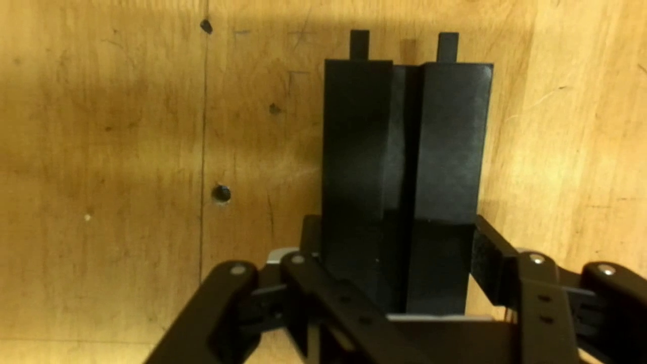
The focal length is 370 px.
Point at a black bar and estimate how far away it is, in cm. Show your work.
Location: (448, 38)
Endpoints: (446, 62), (448, 32)
Size in the image = sqrt((448 - 446)^2 + (62 - 32)^2) = 30 px
Physical size: about 1.1 cm
Depth = focal length * physical size / size in the image = 370 * 1.1 / 30 = 13.6 cm
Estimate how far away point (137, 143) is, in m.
0.176
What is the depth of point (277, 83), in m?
0.175
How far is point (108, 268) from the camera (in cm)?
18.4
